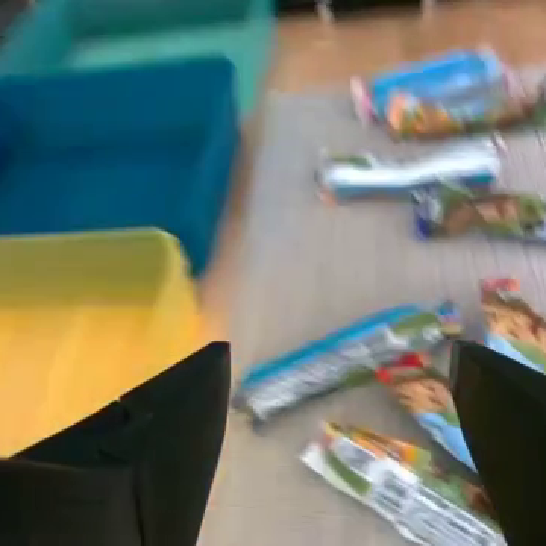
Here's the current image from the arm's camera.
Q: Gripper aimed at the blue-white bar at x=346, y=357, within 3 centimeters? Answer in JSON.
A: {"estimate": false}
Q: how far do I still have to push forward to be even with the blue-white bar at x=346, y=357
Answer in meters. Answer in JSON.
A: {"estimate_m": 0.142}
